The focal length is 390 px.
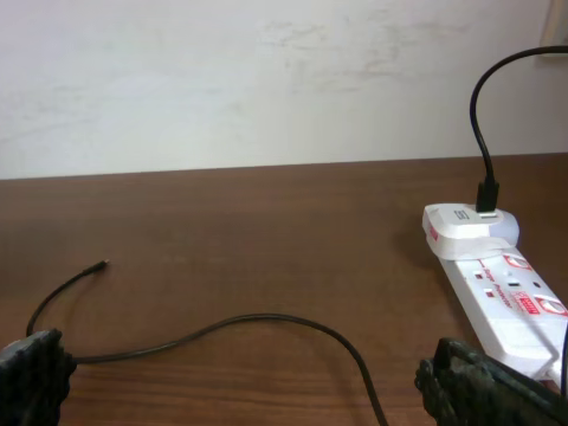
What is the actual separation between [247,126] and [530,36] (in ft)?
1.32

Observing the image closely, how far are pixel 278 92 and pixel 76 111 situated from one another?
32.2 cm

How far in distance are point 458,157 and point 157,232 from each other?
463 millimetres

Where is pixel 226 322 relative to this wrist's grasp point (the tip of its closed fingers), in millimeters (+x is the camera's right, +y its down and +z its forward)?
(-42, 60, 235)

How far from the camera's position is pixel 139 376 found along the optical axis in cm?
28.4

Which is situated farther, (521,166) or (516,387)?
(521,166)

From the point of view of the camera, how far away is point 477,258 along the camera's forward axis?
34.9 centimetres

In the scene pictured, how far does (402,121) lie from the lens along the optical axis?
595mm

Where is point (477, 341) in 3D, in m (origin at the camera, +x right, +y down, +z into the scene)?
(0.148, 0.099, 0.307)

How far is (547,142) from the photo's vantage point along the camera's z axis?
2.006 ft

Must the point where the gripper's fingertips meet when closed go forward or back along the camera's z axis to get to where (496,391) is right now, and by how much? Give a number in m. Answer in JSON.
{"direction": "back", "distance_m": 0.021}

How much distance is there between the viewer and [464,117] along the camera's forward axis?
23.32 inches

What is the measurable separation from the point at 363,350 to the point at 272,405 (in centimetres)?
8.3

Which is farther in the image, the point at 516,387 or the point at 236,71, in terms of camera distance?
the point at 236,71

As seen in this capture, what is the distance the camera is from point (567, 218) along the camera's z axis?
453 mm

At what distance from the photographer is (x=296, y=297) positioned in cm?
35.5

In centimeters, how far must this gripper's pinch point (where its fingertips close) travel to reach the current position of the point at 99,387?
24.4

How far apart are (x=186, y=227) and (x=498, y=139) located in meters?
0.49

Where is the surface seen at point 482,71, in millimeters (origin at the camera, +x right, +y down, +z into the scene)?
(277, -199, 561)

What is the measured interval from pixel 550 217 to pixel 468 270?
19.0cm

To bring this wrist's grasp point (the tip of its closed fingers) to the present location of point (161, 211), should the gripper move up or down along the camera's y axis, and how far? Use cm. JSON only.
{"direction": "up", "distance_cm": 3.7}

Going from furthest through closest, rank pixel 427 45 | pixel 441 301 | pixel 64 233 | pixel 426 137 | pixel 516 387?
pixel 426 137 > pixel 427 45 > pixel 64 233 > pixel 441 301 > pixel 516 387

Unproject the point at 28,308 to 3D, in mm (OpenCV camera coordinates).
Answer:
(-249, 93, 353)

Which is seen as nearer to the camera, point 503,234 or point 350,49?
point 503,234

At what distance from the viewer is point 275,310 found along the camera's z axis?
13.47 inches

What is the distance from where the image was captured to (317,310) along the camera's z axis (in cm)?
34.1

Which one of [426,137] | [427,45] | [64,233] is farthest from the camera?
[426,137]
